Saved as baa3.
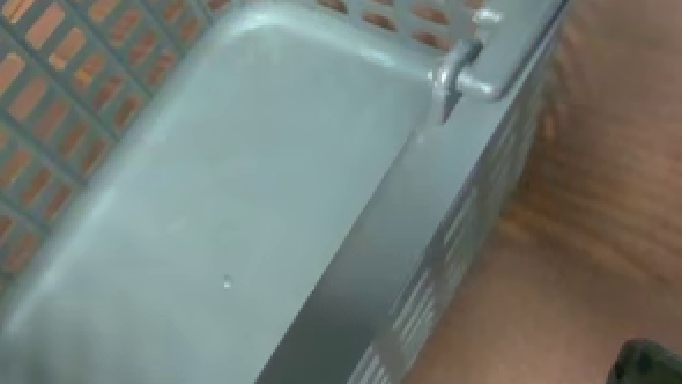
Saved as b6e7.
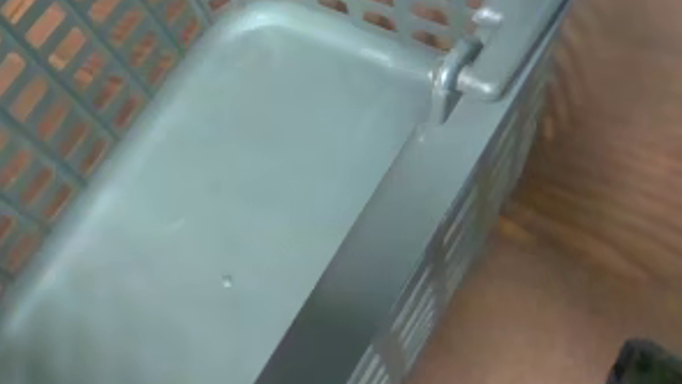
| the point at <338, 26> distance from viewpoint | 48.9 centimeters |
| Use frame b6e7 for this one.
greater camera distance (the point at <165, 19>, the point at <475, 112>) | the point at <165, 19> |
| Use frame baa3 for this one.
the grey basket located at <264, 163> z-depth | 47.4 centimeters |
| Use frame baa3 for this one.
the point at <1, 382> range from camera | 44.9 centimeters |
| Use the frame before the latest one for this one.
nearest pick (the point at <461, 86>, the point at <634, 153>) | the point at <461, 86> |
